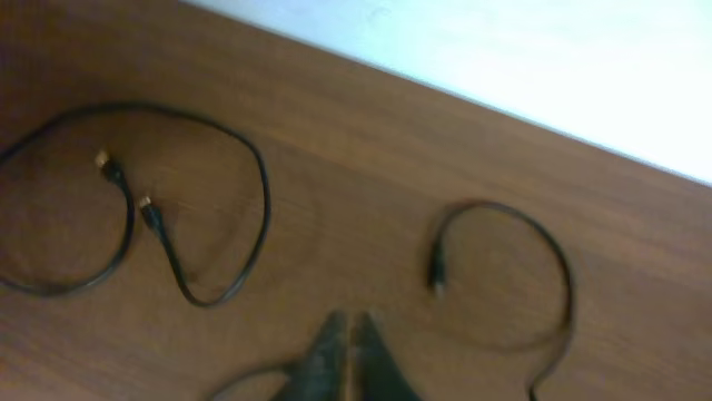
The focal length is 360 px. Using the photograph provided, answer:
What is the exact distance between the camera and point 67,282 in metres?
0.31

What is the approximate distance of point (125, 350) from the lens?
292 millimetres

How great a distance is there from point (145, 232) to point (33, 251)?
0.09 m

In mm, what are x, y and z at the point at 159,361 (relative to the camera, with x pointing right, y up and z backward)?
(-161, -131, -292)

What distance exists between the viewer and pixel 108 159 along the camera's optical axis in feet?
1.19

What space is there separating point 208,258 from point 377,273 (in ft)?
0.52

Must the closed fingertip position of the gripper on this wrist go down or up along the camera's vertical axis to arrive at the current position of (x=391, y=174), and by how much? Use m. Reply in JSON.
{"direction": "up", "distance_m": 0.063}

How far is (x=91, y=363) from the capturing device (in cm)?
28.5

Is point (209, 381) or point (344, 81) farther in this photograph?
point (344, 81)

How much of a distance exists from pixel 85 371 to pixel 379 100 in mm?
386

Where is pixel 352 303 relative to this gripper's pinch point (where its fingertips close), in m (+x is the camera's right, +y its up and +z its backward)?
(-0.003, -0.060, -0.237)

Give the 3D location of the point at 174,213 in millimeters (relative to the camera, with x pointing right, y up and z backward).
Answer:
(-176, -12, -347)

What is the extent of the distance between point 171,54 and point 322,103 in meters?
0.19

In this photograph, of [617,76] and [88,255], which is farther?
[617,76]

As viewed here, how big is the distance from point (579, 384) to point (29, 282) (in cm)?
49.3

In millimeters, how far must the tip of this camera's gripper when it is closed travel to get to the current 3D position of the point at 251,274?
257

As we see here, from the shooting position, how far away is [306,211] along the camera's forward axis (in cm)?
36.6

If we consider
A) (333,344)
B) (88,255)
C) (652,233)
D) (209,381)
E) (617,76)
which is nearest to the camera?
(333,344)

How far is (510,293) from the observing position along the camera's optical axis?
0.36 m

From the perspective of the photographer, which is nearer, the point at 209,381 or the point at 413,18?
the point at 209,381

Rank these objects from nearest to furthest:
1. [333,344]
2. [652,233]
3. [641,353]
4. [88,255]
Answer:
1. [333,344]
2. [88,255]
3. [641,353]
4. [652,233]

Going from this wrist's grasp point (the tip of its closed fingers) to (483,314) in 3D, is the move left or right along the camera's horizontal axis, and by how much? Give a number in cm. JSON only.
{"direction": "right", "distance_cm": 12.1}

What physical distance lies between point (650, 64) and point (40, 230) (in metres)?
0.59

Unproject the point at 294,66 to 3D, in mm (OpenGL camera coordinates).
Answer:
(-78, 167, -447)

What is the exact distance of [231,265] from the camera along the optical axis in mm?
333

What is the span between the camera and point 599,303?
0.36m

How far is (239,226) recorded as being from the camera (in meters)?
0.35
